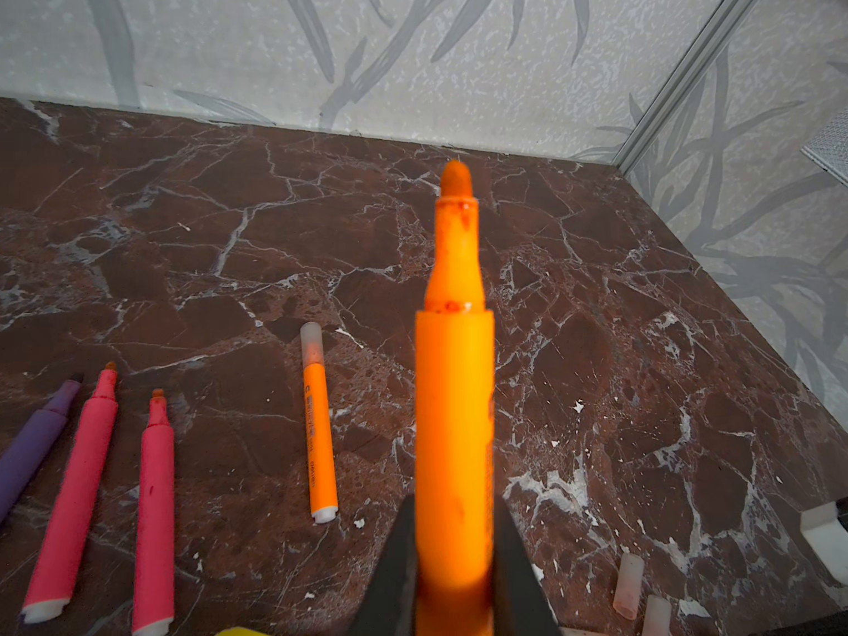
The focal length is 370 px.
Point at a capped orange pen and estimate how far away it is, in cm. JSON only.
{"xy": [318, 430], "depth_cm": 24.9}
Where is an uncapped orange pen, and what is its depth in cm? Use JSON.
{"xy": [454, 405], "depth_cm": 6.4}
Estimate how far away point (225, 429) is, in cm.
24.3
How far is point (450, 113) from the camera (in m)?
0.567
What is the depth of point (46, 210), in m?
0.287
